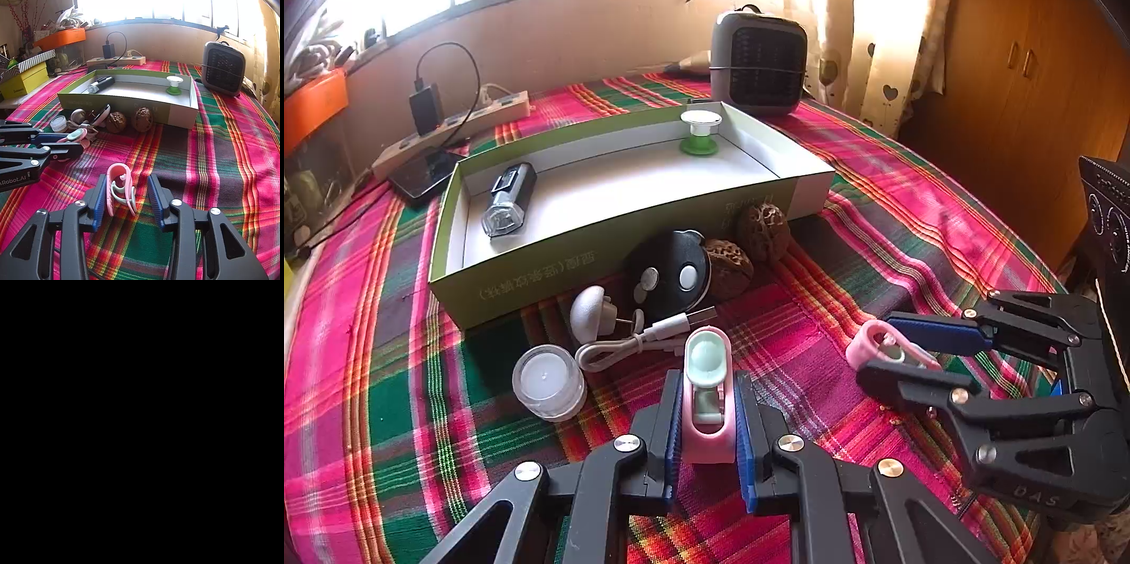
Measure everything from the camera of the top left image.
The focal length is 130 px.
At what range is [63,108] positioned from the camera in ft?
0.757

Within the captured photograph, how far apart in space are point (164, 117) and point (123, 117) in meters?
0.056

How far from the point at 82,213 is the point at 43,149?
0.251ft

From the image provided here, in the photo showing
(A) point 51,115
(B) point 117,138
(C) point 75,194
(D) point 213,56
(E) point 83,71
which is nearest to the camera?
(C) point 75,194

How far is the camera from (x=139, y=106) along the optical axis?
0.181m

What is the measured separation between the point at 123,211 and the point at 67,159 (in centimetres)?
9.3

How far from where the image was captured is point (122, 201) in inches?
3.95

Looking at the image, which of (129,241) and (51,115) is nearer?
(129,241)

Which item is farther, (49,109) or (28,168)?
(49,109)

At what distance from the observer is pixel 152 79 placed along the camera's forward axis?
0.940ft

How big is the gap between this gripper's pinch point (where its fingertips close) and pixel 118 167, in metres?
0.019

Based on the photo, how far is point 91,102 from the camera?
0.199 m

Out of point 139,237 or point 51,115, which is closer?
point 139,237

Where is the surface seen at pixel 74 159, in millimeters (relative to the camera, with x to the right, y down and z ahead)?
(-78, 24, 144)

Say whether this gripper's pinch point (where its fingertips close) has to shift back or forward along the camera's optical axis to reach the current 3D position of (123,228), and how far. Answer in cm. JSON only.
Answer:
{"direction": "back", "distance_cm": 3.3}

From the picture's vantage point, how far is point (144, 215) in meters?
0.103

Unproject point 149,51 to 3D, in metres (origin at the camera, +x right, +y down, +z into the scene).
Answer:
(0.055, -0.429, 0.544)

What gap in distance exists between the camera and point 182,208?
0.072 meters

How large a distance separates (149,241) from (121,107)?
0.564 ft

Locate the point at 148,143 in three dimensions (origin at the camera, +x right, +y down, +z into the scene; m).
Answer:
(0.010, 0.005, 0.164)

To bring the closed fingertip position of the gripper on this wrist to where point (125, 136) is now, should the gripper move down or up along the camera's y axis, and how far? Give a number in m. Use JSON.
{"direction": "up", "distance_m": 0.045}

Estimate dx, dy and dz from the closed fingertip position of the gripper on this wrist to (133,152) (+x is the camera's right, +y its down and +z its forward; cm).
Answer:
(0.5, -2.6, 2.6)

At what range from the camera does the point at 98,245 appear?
0.081 metres

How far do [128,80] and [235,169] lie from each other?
28.9 centimetres

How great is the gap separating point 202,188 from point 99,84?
269mm

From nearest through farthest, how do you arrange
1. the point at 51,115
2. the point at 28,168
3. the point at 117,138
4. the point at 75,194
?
the point at 28,168, the point at 75,194, the point at 117,138, the point at 51,115

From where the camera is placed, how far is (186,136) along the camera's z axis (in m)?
0.173
